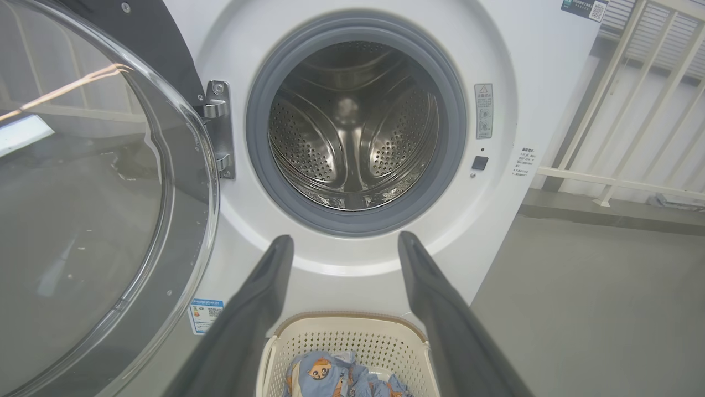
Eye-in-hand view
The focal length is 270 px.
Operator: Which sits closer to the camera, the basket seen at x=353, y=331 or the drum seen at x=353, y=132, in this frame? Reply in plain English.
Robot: The basket, it seems.
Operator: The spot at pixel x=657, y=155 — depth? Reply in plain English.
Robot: Around 1350 mm.
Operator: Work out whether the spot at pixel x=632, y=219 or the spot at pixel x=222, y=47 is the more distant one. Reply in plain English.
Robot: I think the spot at pixel x=632, y=219.
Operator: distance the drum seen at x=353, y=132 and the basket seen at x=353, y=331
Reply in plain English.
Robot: 495 mm
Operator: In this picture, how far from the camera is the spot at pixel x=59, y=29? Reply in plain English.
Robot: 181 mm or so.
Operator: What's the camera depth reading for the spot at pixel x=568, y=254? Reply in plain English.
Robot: Its depth is about 1128 mm.
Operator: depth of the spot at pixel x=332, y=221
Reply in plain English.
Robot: Estimated at 487 mm.
